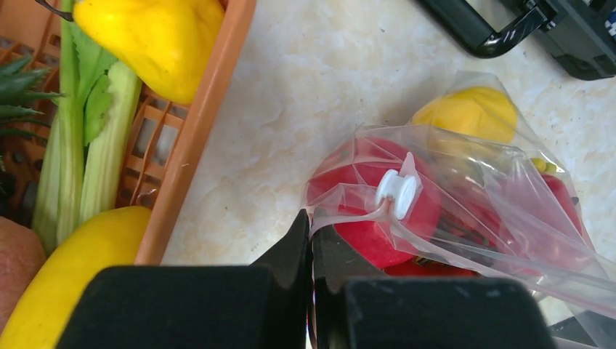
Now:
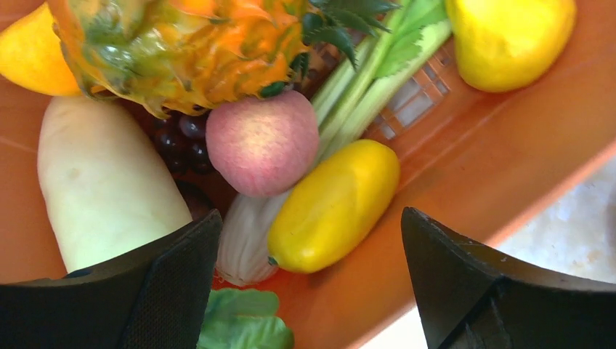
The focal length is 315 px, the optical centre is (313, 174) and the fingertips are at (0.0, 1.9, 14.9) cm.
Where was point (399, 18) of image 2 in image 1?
[72, 75]
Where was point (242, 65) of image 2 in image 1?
out of view
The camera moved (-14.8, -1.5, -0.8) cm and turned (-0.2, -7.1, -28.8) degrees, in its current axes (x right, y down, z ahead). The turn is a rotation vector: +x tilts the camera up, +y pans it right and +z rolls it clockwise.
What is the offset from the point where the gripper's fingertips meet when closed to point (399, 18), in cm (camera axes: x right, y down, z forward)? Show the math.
In image 1: (72, 75)
Lens distortion: small
Corrected for the turn = (72, 75) rotated by (0.2, 7.1, 28.8) degrees = (197, -7)
Shift in x = 197 - 399 = -202 px
Pixels from centre = 197 - 313 = -116 px
Depth = (focal length * move right - pixels from centre * move ahead) / shift = (315 * (-14.8) - (-116) * (-0.8)) / (-202) = (-4662 - 92.8) / (-202) = -4754.8 / (-202) = 23.5 cm
Right of the camera = (x - centre x) * depth / focal length = (399 - 313) * 23.5 / 315 = 6.4 cm
Down from the camera = (y - centre y) * depth / focal length = (18 - 174) * 23.5 / 315 = -11.6 cm
Offset = (right, down, depth) - fingertips = (6.4, -11.6, 23.5) - (0.0, 1.9, 14.9) = (6.4, -13.5, 8.6) cm
Between the fingers? no
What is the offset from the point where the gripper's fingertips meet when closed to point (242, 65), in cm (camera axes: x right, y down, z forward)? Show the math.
In image 1: out of view, so can't triangulate
Depth by eye ~ 13.6 cm
Right of the camera = (x - centre x) * depth / focal length = (242 - 313) * 13.6 / 315 = -3.1 cm
Down from the camera = (y - centre y) * depth / focal length = (65 - 174) * 13.6 / 315 = -4.7 cm
Offset = (right, down, depth) - fingertips = (-3.1, -4.7, 13.6) - (0.0, 1.9, 14.9) = (-3.1, -6.6, -1.3) cm
Between the fingers? no
